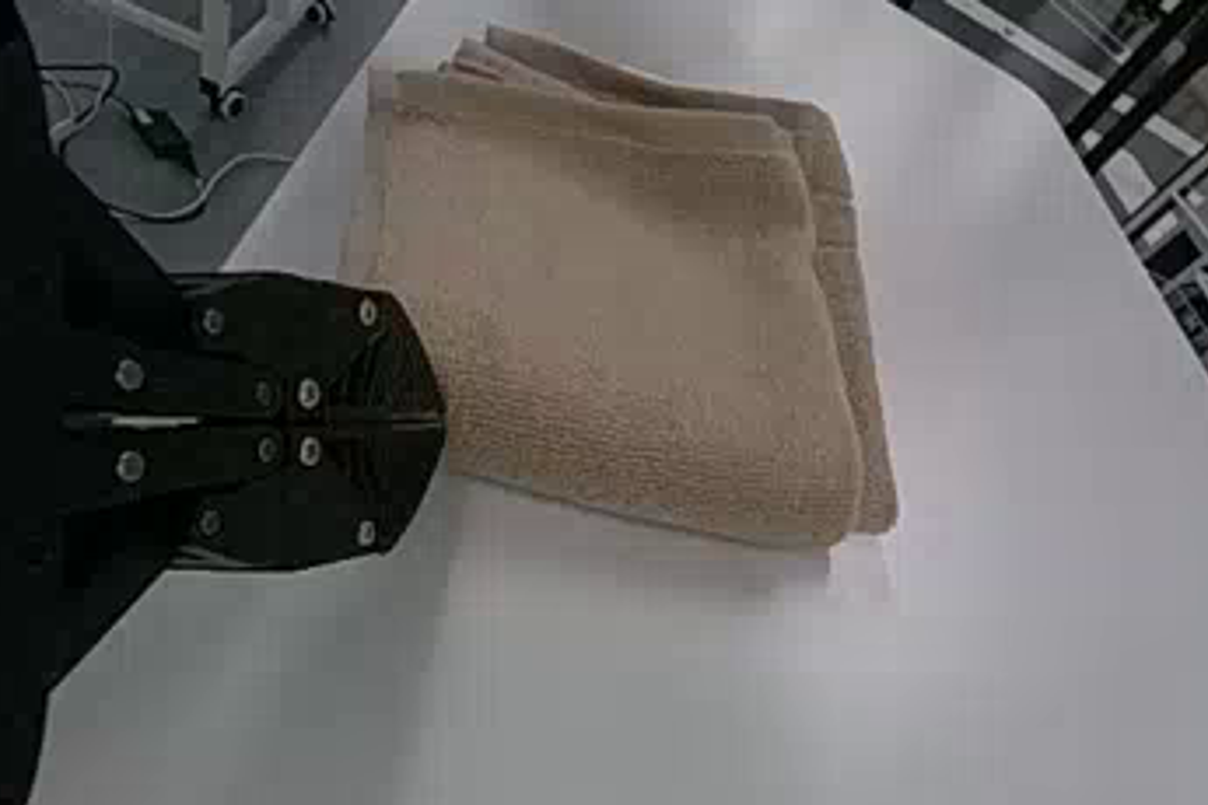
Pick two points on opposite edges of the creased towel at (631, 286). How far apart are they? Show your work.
Physical size ≈ 19.4 cm
Edge pixels: (351, 228), (869, 336)
Size in the image = √((869 - 351)² + (336 - 228)²) = 529 px
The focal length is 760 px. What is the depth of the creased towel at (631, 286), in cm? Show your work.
Distance = focal length · physical size / size in the image = 760 · 19.4 / 529 = 27.9 cm
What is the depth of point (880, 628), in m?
0.26
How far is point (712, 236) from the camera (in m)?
0.30
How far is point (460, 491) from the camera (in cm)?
22.1
